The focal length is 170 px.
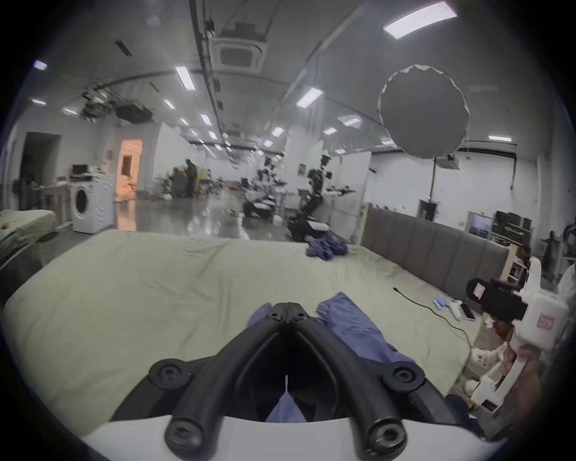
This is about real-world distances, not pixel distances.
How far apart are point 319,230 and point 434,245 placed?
2113mm

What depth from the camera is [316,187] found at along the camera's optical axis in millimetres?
2863

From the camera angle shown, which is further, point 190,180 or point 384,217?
point 190,180

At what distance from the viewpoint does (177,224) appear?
2.814 m

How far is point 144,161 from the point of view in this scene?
499.4cm

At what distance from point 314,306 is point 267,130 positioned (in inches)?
341.77

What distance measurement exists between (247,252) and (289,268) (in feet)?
0.824

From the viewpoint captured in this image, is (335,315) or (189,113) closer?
(335,315)

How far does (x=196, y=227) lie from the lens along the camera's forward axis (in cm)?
282.5

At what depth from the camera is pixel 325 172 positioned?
263.4 centimetres

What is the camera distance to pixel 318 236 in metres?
2.915

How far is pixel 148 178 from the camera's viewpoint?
522.4 cm

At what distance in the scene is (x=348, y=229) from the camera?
3190 mm

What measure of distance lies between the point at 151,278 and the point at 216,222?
3136 millimetres

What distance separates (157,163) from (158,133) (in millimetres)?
1284

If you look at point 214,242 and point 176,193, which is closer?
point 214,242

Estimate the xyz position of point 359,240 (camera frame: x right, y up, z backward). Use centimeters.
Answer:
(63.2, -8.2, -141.0)

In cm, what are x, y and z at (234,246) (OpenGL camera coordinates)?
(-30.1, -8.5, -93.1)

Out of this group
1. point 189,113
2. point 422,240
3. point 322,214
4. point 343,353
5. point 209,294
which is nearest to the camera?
point 343,353

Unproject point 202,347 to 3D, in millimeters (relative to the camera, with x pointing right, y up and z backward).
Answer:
(-186, -254, -285)

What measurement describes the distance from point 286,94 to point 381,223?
6143mm

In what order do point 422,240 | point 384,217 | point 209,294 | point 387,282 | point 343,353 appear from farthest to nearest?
point 384,217
point 422,240
point 387,282
point 209,294
point 343,353

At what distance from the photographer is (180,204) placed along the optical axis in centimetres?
467.7
